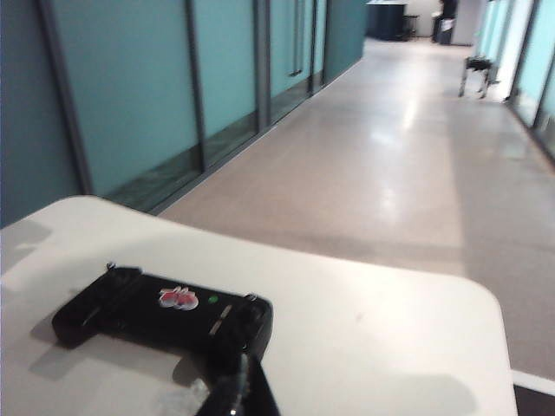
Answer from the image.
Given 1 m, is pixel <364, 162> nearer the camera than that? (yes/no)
No.
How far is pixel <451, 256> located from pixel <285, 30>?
2.6 m.
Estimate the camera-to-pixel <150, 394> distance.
0.4 m.
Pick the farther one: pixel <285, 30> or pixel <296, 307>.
Pixel <285, 30>.
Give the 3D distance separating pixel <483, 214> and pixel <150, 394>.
2.2 m.
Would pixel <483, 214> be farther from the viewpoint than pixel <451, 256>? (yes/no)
Yes.
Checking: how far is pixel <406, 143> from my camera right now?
3.3 m.
